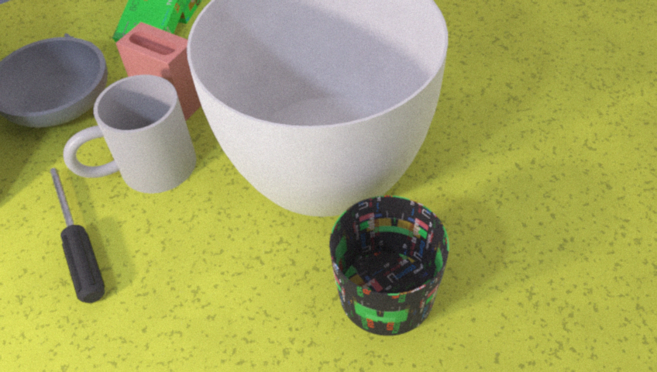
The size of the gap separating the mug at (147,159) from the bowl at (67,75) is 5 centimetres.
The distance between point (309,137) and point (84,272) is 21 centimetres.
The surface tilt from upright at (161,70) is 0 deg.
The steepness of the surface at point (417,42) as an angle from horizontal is 84 deg.
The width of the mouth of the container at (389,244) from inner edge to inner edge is 8 centimetres.
